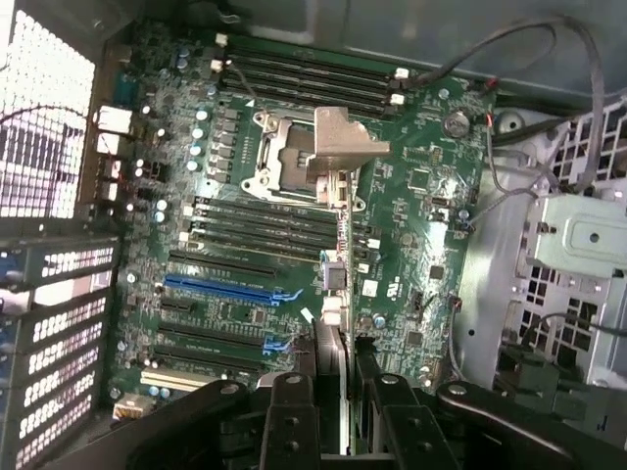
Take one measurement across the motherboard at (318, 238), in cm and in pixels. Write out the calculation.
Real span ≈ 27.7 cm
Edges: (124, 209), (463, 261)
Span in the image = √((463 − 124)² + (261 − 209)²) = 343 px
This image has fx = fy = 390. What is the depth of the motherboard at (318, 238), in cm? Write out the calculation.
Depth = focal length × real span ÷ span in the image = 390 × 27.7 ÷ 343 = 31.5 cm
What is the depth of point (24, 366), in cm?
22.1
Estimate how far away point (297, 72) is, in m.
0.306
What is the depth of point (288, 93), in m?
0.307
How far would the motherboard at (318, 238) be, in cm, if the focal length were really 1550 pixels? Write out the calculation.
Depth = focal length × real span ÷ span in the image = 1550 × 27.7 ÷ 343 = 125.2 cm
